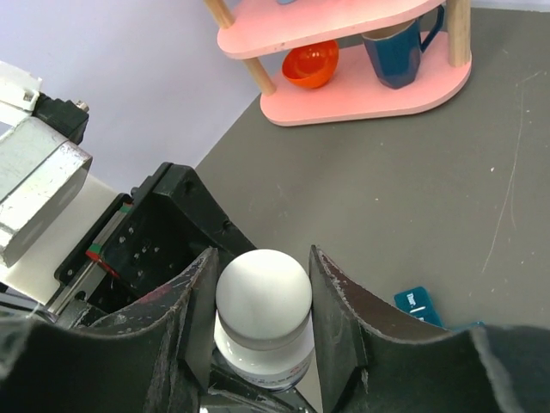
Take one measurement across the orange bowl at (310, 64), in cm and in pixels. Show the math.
Actual size ≈ 10.3 cm
Edge pixels: (283, 73), (337, 60)
Size in the image = √((337 − 283)² + (73 − 60)²) = 56 px
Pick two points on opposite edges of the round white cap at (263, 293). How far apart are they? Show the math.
Actual size ≈ 3.6 cm
Edge pixels: (263, 249), (263, 340)
Size in the image = 340 − 249 = 91 px
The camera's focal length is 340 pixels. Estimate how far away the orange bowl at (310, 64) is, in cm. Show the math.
Depth = focal length × actual size / size in the image = 340 × 10.3 / 56 = 62.5 cm
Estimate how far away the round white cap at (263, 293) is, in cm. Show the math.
Depth = focal length × actual size / size in the image = 340 × 3.6 / 91 = 13.5 cm
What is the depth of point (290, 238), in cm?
56.3
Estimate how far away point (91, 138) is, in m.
0.643
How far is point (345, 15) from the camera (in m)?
0.459
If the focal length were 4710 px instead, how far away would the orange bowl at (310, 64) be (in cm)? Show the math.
Depth = focal length × actual size / size in the image = 4710 × 10.3 / 56 = 866.3 cm
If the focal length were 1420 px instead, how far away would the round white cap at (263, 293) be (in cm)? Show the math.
Depth = focal length × actual size / size in the image = 1420 × 3.6 / 91 = 56.2 cm
